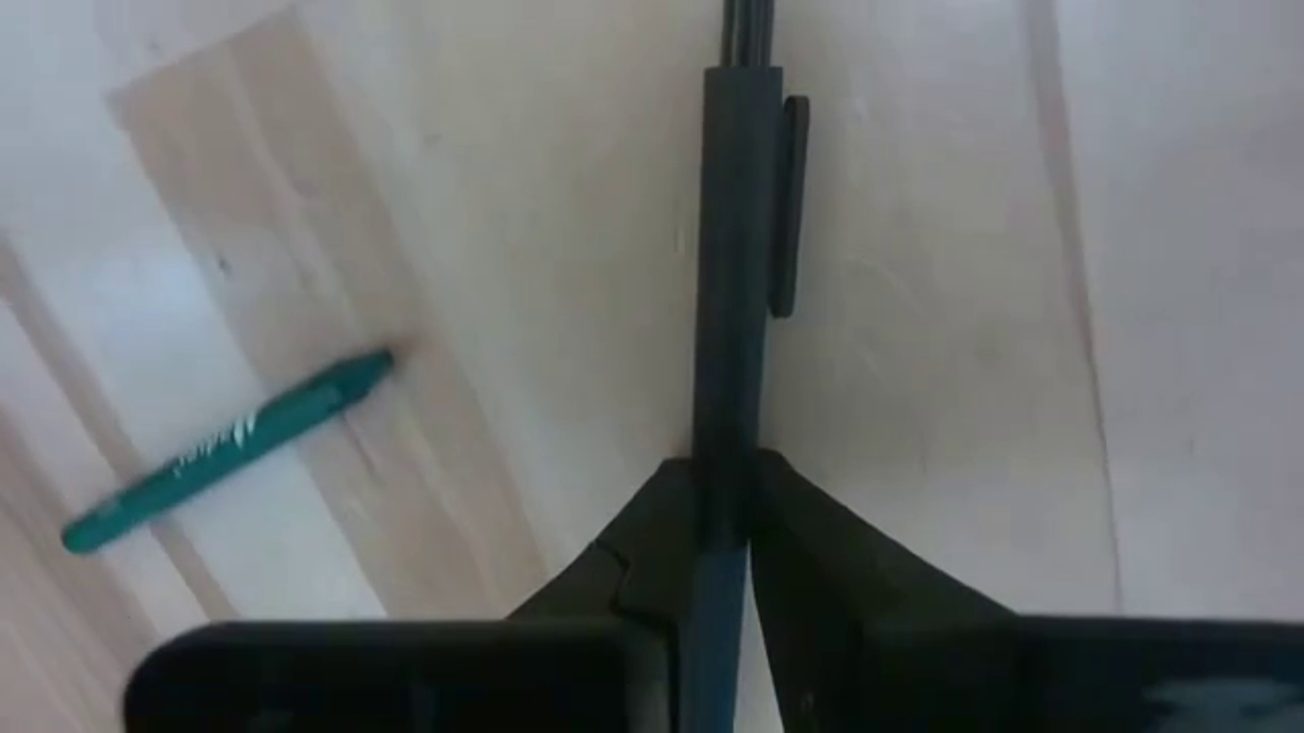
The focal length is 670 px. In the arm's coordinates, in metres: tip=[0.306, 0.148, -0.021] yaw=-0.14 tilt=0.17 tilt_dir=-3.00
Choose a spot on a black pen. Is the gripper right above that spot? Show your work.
Black pen: pixel (730, 265)
Where the gripper would land: (719, 485)
Gap right in the picture ~ 0.000 m
Gap up in the picture ~ 0.039 m
Picture right, in the arm's axes = (cos(yaw), sin(yaw)) = (cos(-0.14), sin(-0.14)) = (0.990, -0.140)
Picture up, in the arm's axes = (-sin(yaw), cos(yaw)) = (0.140, 0.990)
Move = gap right * picture right + gap up * picture up = 0.000 * (0.990, -0.140) + 0.039 * (0.140, 0.990) = (0.005, 0.039) m
New position = tip + move = (0.306, 0.148) + (0.005, 0.039) = (0.311, 0.187) m
Length of the move = sqrt(0.005**2 + 0.039**2) = 0.039 m
Lined up (within 0.02 m)? 0.039 >= 0.02, so no
